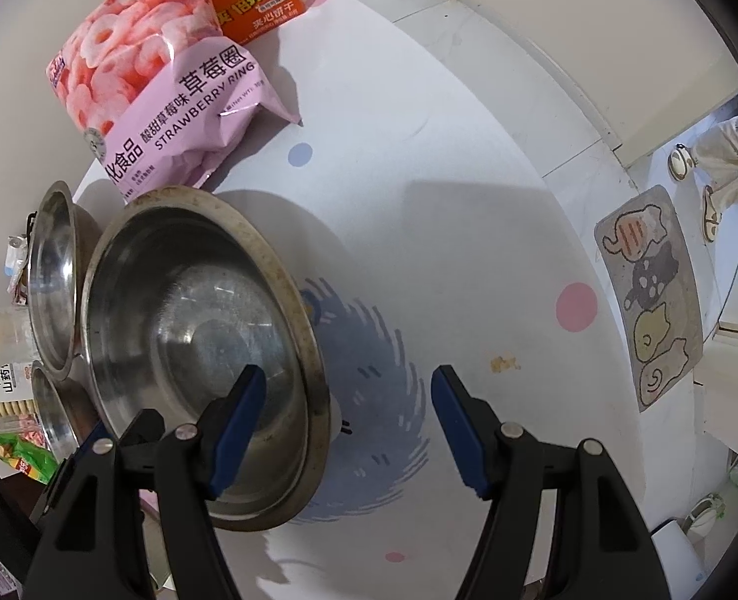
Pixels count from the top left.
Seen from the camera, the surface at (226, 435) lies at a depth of 7cm.
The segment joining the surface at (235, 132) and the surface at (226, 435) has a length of 14cm.
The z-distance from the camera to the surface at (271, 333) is 16cm.
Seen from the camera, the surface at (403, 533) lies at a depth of 15cm.
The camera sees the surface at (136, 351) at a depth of 16cm.
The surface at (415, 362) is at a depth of 14cm.
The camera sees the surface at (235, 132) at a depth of 13cm.
